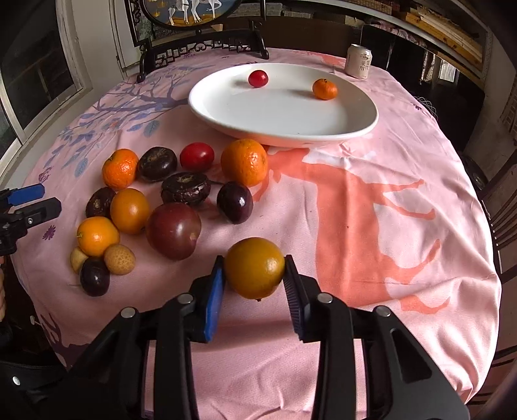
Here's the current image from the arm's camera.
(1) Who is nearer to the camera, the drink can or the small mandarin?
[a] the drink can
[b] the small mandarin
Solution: b
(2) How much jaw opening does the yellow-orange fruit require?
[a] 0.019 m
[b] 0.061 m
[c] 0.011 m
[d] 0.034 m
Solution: d
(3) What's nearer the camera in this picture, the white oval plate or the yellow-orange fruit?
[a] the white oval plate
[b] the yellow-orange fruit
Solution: b
